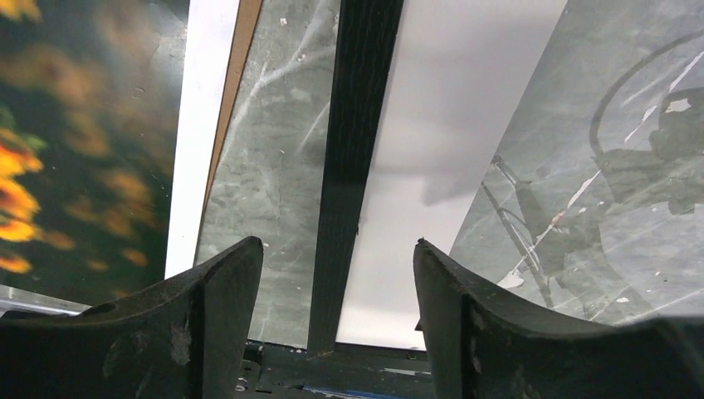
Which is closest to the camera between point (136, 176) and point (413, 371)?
I'd say point (136, 176).
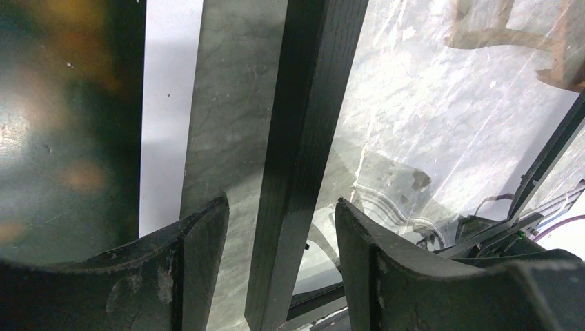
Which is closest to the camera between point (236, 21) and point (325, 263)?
I'd say point (236, 21).
